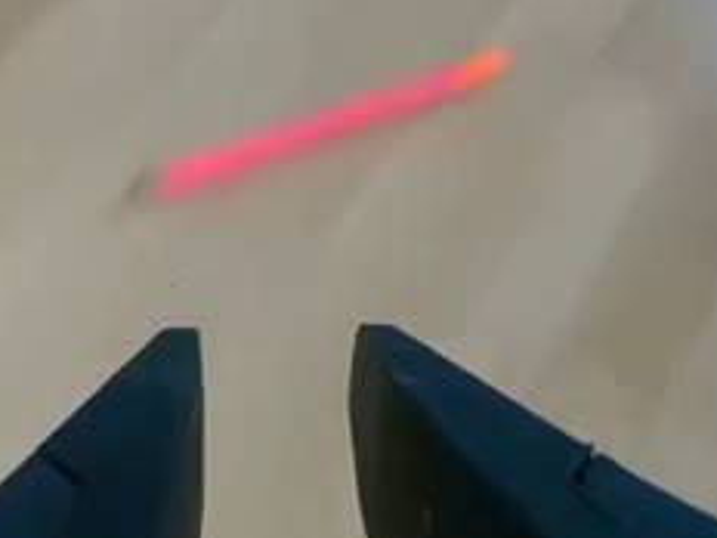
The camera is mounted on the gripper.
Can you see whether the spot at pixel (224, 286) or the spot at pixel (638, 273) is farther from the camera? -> Of the spot at pixel (224, 286) and the spot at pixel (638, 273), the one farther from the camera is the spot at pixel (638, 273).
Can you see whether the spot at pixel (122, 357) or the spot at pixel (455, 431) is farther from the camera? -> Of the spot at pixel (122, 357) and the spot at pixel (455, 431), the one farther from the camera is the spot at pixel (122, 357).
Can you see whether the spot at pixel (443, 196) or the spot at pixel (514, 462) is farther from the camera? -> Of the spot at pixel (443, 196) and the spot at pixel (514, 462), the one farther from the camera is the spot at pixel (443, 196).
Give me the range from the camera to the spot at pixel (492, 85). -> The camera is separated from the spot at pixel (492, 85) by 45.6 centimeters.
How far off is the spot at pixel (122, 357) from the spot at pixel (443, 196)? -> The direct distance between the spot at pixel (443, 196) and the spot at pixel (122, 357) works out to 15.3 centimeters.
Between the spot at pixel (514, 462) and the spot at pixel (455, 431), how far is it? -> The 3D distance between the spot at pixel (455, 431) and the spot at pixel (514, 462) comes to 0.6 centimeters.
